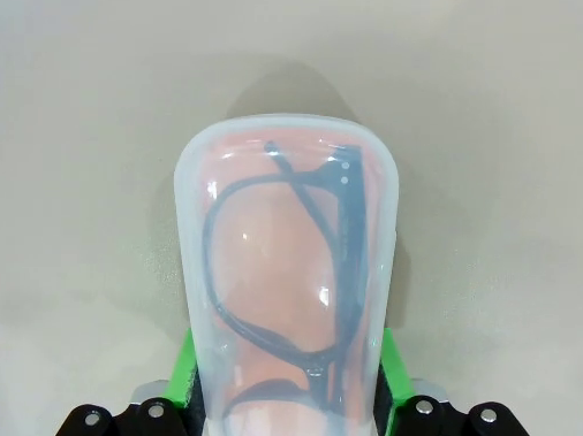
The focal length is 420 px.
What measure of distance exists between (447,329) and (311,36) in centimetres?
11.5

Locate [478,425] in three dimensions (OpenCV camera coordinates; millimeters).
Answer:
(46, 51, 86)

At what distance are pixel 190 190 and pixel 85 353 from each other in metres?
0.102

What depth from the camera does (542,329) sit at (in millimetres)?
145

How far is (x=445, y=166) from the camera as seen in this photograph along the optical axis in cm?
12.8

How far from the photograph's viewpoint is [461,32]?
0.373 ft

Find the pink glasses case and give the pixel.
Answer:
[286,293]

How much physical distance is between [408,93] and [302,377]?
93 mm

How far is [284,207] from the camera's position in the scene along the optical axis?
113 mm

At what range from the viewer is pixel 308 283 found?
0.116 m

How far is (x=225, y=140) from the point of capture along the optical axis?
4.42 inches

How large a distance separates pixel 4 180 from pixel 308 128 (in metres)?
0.122

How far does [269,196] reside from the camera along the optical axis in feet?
0.371

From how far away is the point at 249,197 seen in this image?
0.372ft

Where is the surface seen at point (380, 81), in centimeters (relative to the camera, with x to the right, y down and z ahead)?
(2.7, -4.2, 12.1)

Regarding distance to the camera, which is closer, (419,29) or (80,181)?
(419,29)

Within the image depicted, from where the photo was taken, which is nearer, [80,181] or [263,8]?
[263,8]

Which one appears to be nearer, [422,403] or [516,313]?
[422,403]
